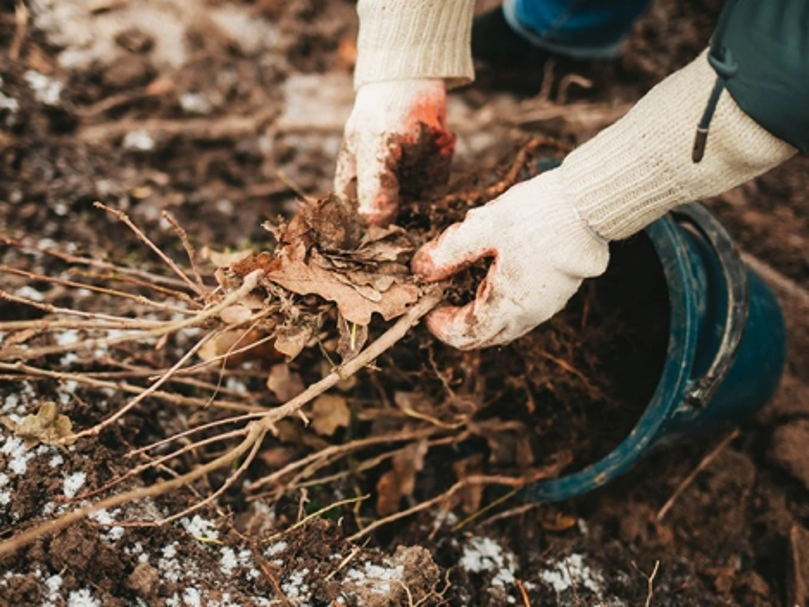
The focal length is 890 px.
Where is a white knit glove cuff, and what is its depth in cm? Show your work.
Pixel: (664, 156)
Edges: (571, 199), (752, 119)
Apparent span = sqrt((752 - 571)^2 + (199 - 119)^2) = 198 px
Physical span ≈ 12.2 cm
Distance = focal length * physical span / apparent span = 890 * 12.2 / 198 = 54.8 cm
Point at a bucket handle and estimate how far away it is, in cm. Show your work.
Pixel: (733, 302)
Edges: (706, 404), (709, 211)
Apparent span = sqrt((709 - 706)^2 + (404 - 211)^2) = 193 px
Physical span ≈ 14.0 cm
Distance = focal length * physical span / apparent span = 890 * 14.0 / 193 = 64.6 cm
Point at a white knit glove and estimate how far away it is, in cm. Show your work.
Pixel: (592, 207)
Edges: (430, 318), (737, 107)
Apparent span = sqrt((737 - 430)^2 + (318 - 107)^2) = 373 px
Physical span ≈ 24.0 cm
Distance = focal length * physical span / apparent span = 890 * 24.0 / 373 = 57.3 cm
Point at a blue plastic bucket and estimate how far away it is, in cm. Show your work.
Pixel: (697, 349)
Edges: (580, 494), (735, 249)
Apparent span = sqrt((735 - 580)^2 + (494 - 249)^2) = 290 px
Physical span ≈ 21.1 cm
Distance = focal length * physical span / apparent span = 890 * 21.1 / 290 = 64.8 cm
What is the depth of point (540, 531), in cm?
69.8
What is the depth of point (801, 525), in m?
0.74
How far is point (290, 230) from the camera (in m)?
0.59
